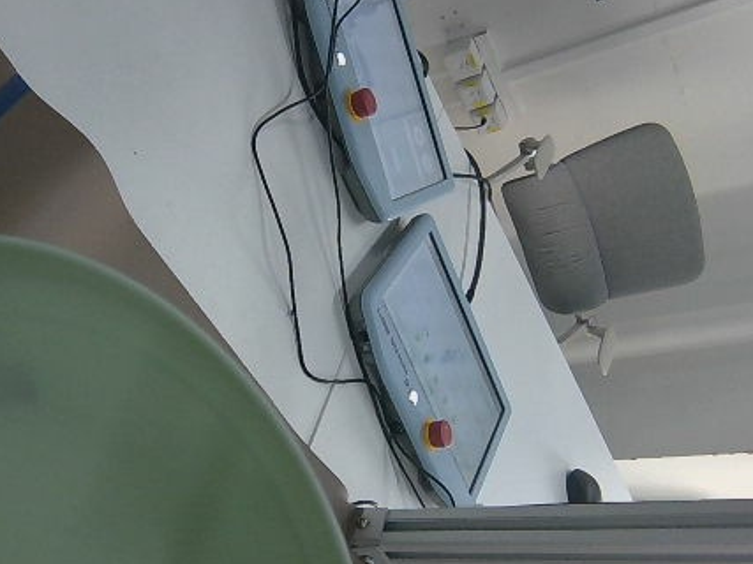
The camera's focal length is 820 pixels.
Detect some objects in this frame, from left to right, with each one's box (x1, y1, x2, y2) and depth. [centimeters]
1. gray control panel: [351, 215, 510, 506]; 91.7 cm
2. gray office chair: [503, 123, 704, 374]; 205.1 cm

